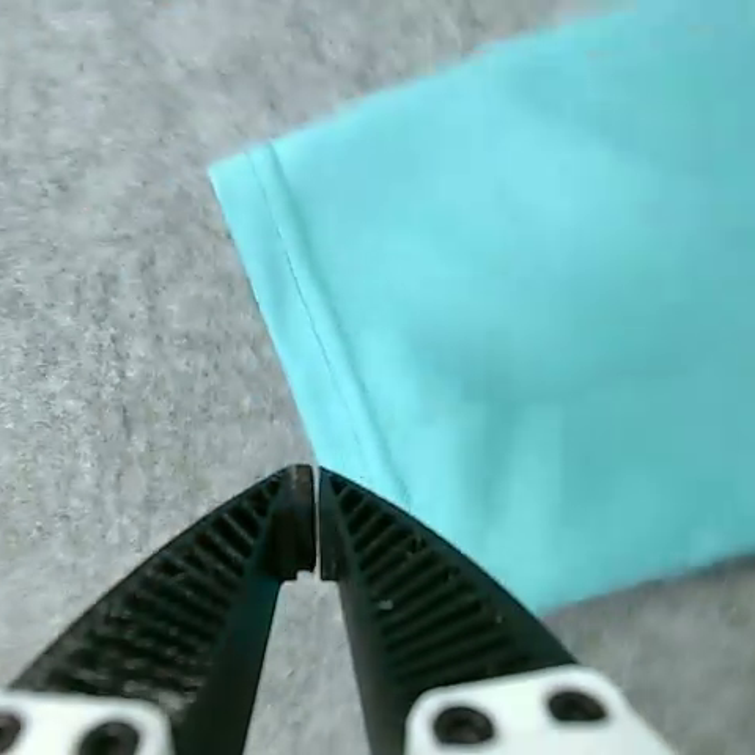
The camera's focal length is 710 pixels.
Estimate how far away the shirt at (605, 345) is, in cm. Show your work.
Real size ≈ 15.2 cm
Edges: (522, 37), (668, 574)
Size in the image = sqrt((668 - 522)^2 + (574 - 37)^2) = 556 px
Distance from the camera = focal length * real size / size in the image = 710 * 15.2 / 556 = 19.4 cm
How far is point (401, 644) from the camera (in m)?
0.086
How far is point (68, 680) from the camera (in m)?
0.081
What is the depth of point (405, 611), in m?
0.092
